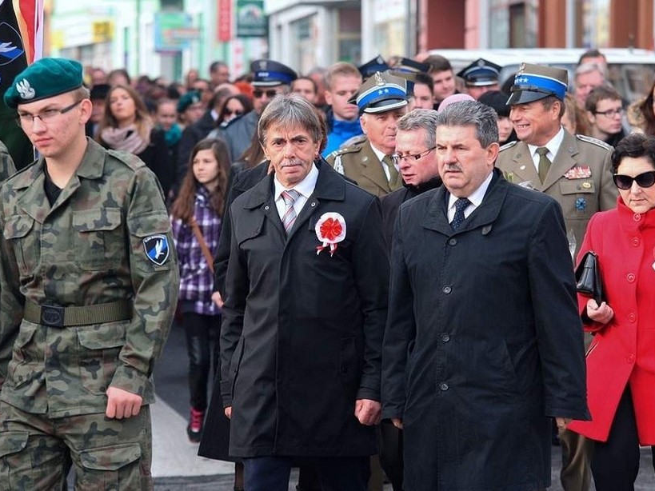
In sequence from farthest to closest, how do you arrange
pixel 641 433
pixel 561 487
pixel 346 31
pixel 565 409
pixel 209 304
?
1. pixel 346 31
2. pixel 209 304
3. pixel 561 487
4. pixel 641 433
5. pixel 565 409

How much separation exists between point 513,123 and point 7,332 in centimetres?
451

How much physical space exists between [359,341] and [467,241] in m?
1.05

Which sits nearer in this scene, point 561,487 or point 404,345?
point 404,345

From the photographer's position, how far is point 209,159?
16.1 meters

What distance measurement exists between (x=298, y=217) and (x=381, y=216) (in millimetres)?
403

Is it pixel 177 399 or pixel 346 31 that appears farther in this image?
pixel 346 31

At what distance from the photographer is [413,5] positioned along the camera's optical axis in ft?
157

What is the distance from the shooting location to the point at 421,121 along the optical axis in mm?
10933

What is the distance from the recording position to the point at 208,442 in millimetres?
10987

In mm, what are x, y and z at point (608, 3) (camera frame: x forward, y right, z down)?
(42385, 4577, -3945)

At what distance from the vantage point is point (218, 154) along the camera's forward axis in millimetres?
16172

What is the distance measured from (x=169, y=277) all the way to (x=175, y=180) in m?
12.9

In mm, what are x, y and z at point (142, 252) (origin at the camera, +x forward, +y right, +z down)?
(9073, -645, 24)

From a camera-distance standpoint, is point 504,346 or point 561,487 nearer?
point 504,346

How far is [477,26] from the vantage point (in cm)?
5109

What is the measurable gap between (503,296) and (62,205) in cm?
158

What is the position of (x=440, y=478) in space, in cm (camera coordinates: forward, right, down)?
(904, 39, 81)

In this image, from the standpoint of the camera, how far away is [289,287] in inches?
384

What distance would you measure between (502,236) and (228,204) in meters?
3.28

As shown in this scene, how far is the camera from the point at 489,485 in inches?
349

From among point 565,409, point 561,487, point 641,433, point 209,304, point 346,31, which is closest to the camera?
point 565,409

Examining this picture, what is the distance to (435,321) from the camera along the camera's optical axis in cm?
894
